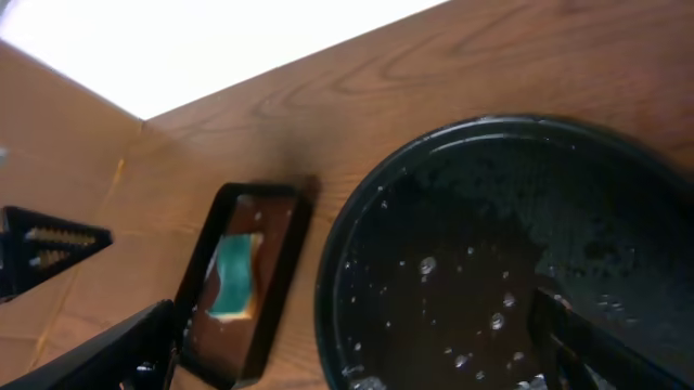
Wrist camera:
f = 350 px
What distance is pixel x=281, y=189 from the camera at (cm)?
roughly 49.0 cm
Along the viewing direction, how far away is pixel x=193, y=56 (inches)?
roughly 28.9 in
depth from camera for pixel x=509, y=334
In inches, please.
roughly 11.9 in
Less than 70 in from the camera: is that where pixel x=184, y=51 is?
yes
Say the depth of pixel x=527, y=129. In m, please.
roughly 0.359 m
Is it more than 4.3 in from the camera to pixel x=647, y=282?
yes
